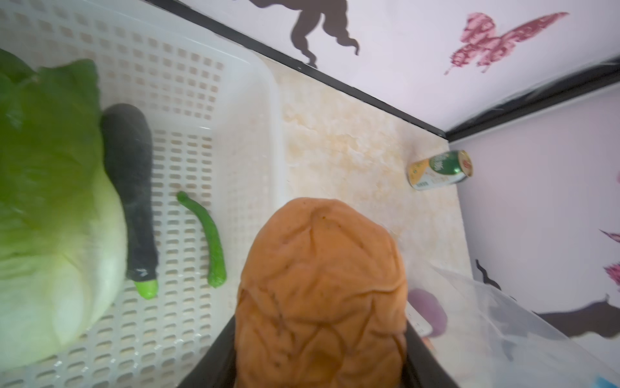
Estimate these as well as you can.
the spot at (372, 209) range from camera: 16.7 inches
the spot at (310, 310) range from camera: 2.2 inches
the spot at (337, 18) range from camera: 14.2 inches
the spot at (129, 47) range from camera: 7.0 inches
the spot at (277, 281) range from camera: 2.4 inches
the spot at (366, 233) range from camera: 2.7 inches
